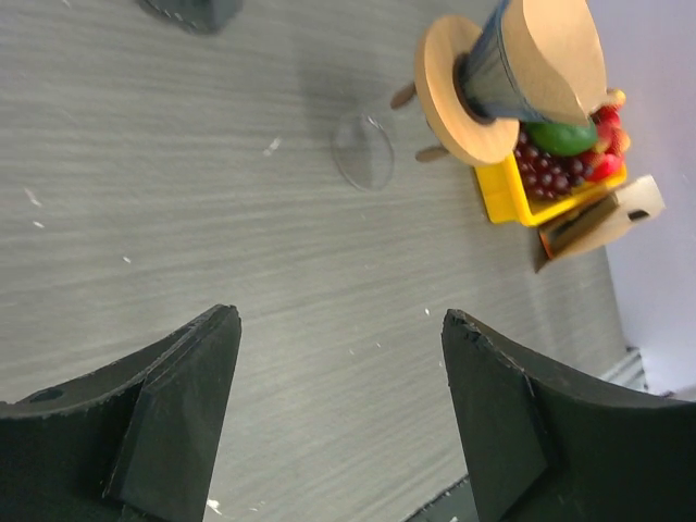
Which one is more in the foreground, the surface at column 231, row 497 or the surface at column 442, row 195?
the surface at column 231, row 497
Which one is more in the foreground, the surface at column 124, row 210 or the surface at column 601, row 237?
the surface at column 124, row 210
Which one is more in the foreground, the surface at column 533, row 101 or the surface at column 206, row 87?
the surface at column 533, row 101
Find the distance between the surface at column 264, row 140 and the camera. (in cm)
38.0 cm
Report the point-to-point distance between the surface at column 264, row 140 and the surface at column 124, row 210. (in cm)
13.6 cm
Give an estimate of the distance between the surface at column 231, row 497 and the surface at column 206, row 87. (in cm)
32.5 cm
